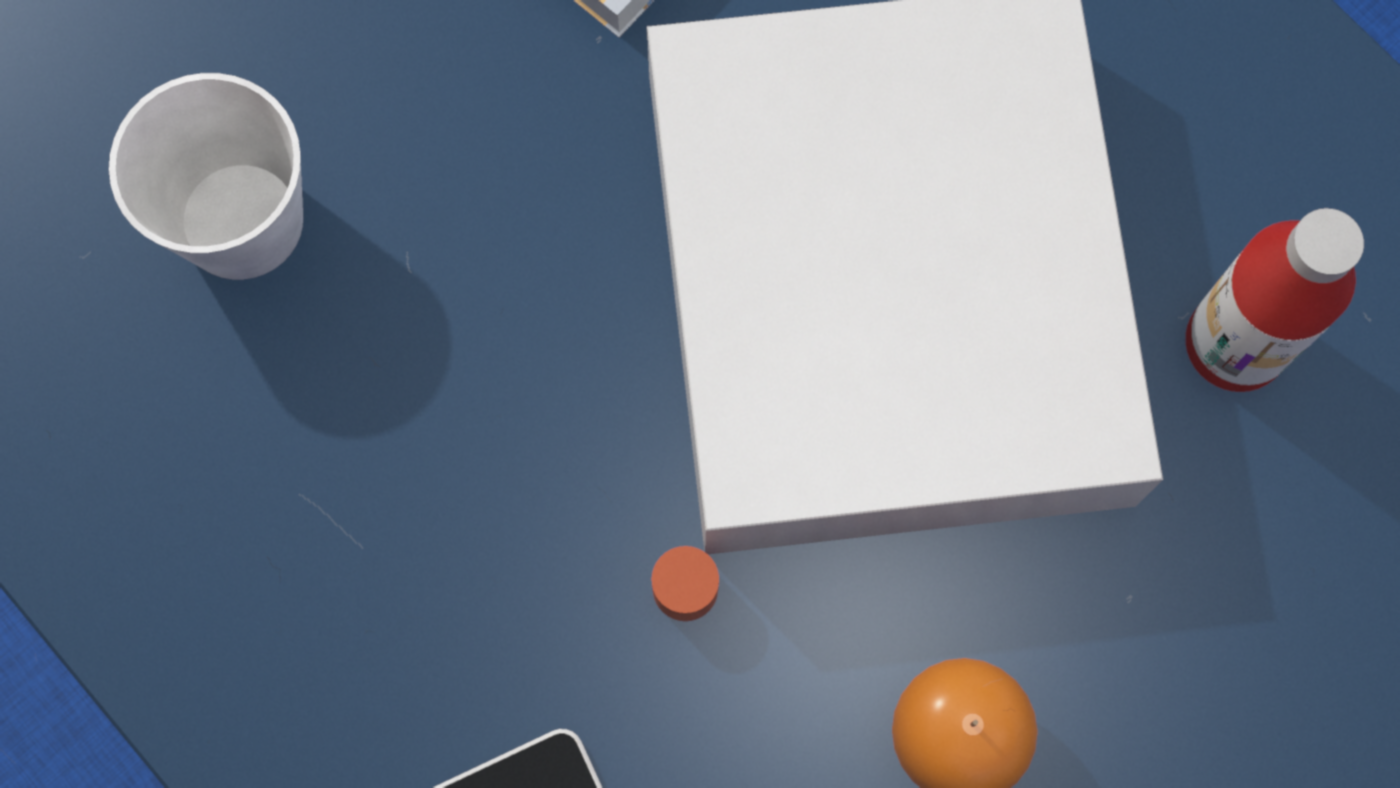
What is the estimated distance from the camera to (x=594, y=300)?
1.093 meters

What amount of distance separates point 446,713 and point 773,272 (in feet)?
0.873

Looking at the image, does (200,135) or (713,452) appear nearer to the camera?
(713,452)

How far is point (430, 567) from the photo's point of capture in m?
1.058

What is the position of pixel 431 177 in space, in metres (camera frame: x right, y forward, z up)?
(-0.139, 1.109, 0.112)

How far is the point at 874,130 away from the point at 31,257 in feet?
1.425

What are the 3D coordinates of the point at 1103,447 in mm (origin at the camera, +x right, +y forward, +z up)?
(190, 1007, -25)

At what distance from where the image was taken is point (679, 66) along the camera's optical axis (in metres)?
1.053

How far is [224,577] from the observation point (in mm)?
1057

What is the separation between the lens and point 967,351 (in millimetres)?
1018

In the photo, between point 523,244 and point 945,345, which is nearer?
point 945,345

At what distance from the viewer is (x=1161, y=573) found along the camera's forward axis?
3.475 feet

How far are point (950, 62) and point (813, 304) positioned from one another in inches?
5.60

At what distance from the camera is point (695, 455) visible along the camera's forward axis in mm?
1033

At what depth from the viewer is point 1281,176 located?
3.644 ft

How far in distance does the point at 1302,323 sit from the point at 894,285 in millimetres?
189

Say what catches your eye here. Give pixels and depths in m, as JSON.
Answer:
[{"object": "cup", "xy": [211, 174], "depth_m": 1.104}, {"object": "cap", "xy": [685, 583], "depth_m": 1.028}]
